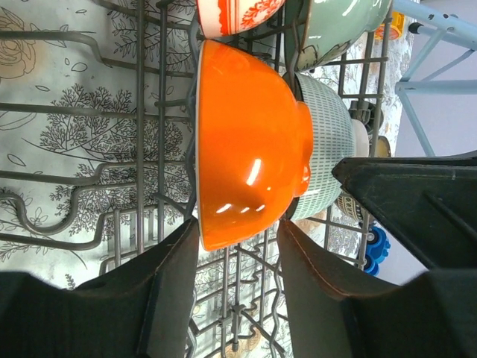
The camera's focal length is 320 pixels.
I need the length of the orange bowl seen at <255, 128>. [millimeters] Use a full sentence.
Measured along its longest side, the orange bowl seen at <255, 128> is about 90 mm.
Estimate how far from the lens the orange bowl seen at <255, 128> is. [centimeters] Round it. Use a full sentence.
From where the picture was taken, the orange bowl seen at <255, 128> is about 14 cm away.
